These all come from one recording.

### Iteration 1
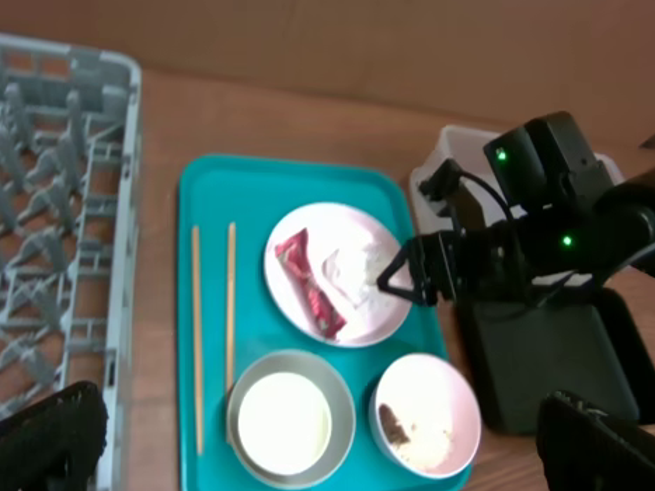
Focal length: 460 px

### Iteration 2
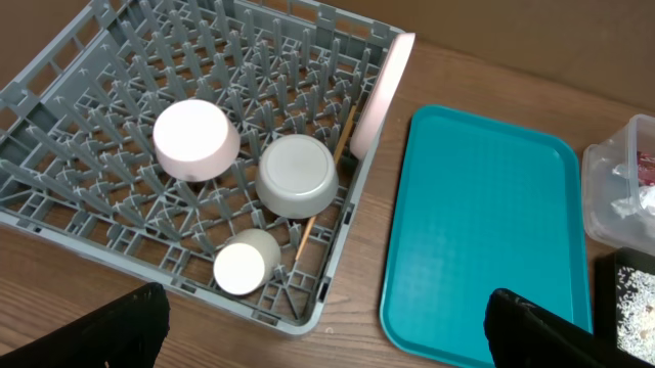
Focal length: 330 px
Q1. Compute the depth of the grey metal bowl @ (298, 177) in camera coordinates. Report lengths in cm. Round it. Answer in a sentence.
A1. I'd say 43 centimeters.

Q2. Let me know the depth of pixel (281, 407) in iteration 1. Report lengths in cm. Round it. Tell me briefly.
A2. Around 38 centimeters.

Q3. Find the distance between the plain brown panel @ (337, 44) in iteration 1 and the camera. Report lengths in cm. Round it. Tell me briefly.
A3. About 64 centimeters.

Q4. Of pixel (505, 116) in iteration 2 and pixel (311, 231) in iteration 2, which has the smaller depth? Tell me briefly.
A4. Pixel (311, 231) in iteration 2, I think.

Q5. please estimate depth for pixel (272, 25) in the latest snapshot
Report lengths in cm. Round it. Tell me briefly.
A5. Depth: 58 centimeters.

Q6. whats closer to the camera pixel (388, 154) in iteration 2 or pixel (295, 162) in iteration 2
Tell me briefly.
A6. Pixel (295, 162) in iteration 2, by the look of it.

